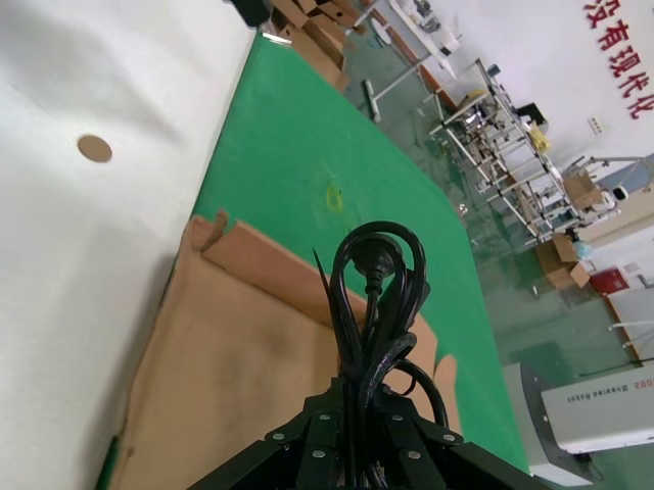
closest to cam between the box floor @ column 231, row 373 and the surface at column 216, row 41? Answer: box floor @ column 231, row 373
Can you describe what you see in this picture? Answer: Your black gripper holds a bundled black cable above an open cardboard box on a green surface, with a white panel on the left and a workshop with metal frames, boxes and red Chinese characters on the wall in the background.
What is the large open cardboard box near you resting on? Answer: The open cardboard box is on a green surface.
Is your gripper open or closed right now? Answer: Closed, holding a cable
